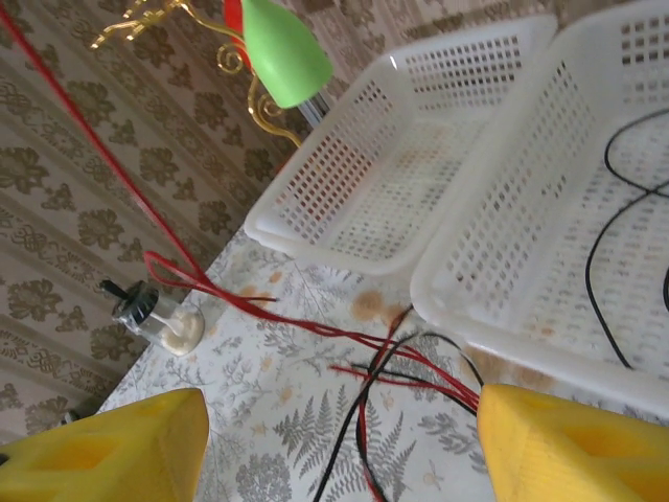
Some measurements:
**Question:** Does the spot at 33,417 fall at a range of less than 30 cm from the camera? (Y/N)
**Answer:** N

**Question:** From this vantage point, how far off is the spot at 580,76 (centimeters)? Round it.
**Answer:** Roughly 39 cm.

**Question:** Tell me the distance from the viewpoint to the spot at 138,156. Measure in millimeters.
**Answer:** 677 mm.

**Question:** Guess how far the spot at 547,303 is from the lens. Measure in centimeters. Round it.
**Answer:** The spot at 547,303 sits about 34 cm away.

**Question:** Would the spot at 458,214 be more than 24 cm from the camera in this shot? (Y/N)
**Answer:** Y

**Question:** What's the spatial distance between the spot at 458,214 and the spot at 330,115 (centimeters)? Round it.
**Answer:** Roughly 30 cm.

